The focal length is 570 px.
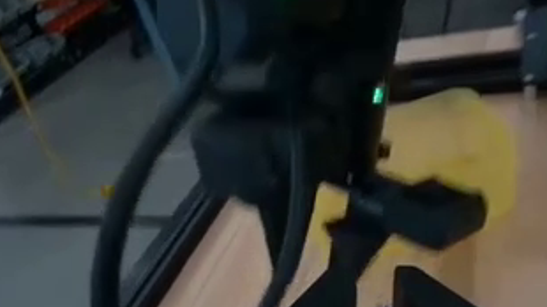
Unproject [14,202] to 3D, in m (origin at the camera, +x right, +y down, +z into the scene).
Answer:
(-1.198, 0.233, 2.779)

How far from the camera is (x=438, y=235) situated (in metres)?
0.253

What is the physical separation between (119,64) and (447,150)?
373.6cm

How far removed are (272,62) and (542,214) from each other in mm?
315

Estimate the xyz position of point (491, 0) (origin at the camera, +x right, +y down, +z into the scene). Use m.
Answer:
(1.112, -0.777, 2.872)

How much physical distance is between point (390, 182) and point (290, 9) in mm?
104

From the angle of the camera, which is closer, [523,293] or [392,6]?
[392,6]

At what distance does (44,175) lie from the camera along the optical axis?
2.916m

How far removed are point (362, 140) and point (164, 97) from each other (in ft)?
9.994

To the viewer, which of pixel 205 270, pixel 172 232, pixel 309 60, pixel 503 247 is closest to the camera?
pixel 309 60

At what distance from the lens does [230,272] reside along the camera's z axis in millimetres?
523

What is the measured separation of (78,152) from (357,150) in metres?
2.934

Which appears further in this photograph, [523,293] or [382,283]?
[382,283]

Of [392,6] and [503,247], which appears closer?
[392,6]

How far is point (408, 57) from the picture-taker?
0.771m

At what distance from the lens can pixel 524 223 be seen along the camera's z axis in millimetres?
450

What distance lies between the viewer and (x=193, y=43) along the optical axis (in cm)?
23.9

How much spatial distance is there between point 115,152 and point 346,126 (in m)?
2.729

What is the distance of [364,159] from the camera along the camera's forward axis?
292 mm

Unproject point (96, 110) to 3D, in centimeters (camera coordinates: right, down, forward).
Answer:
(-100.9, -24.1, 343.0)

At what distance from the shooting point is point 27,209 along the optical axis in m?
2.688

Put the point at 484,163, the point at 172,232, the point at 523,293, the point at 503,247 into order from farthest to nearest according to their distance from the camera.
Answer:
the point at 172,232
the point at 484,163
the point at 503,247
the point at 523,293

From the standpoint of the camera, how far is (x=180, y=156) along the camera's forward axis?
8.778 feet
